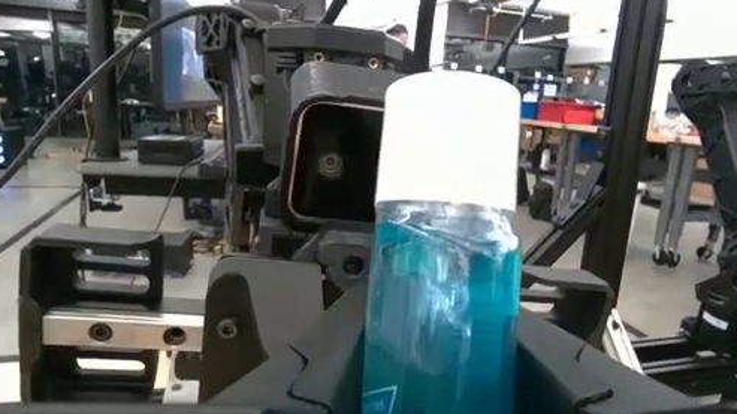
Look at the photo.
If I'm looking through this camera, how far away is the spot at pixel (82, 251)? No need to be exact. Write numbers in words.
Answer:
one hundred forty-eight millimetres
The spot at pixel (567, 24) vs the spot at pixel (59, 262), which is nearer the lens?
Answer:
the spot at pixel (59, 262)
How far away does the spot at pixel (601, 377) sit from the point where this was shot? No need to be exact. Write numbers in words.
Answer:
sixty-four millimetres
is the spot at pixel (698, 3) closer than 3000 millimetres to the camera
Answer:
no
